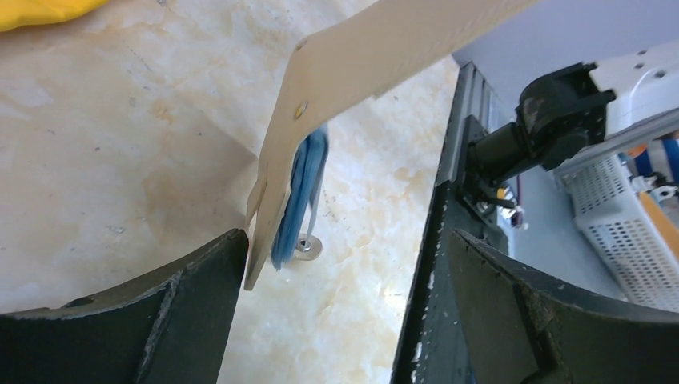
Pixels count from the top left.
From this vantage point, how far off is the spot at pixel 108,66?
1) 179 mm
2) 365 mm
1)
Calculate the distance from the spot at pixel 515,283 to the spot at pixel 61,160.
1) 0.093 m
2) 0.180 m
2)
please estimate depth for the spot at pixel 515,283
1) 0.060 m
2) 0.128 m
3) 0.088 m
3)
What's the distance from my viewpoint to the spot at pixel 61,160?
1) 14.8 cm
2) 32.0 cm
1)
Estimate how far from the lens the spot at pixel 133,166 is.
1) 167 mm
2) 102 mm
1)
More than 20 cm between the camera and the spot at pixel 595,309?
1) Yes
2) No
2)
